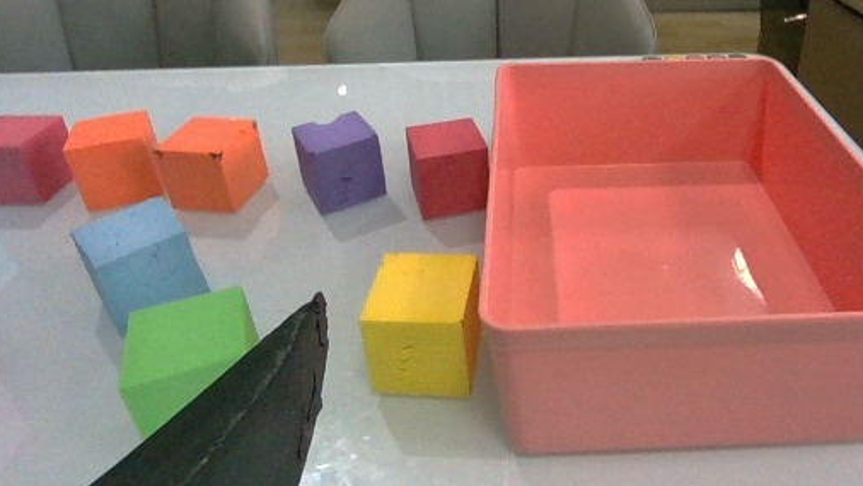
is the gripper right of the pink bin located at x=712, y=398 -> no
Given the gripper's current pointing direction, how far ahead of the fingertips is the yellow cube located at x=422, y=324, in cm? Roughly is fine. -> 21 cm
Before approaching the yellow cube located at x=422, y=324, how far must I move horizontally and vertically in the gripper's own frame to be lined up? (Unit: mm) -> 67 mm to the left, 201 mm down
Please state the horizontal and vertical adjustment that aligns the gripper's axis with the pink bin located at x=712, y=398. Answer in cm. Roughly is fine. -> 9 cm to the right, 21 cm down
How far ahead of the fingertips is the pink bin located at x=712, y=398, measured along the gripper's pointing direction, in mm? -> 164 mm
